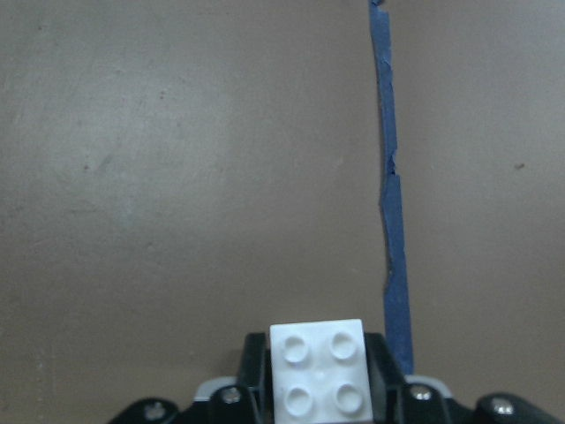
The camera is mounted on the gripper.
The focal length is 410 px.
> How far is the spot at pixel (373, 221) from the spot at pixel (387, 195) in inches?
0.5
> How far is the spot at pixel (32, 179) from the spot at pixel (104, 30) in inches?
3.3
> How far is the spot at pixel (86, 161) from the spot at pixel (225, 89) in inches?
2.8
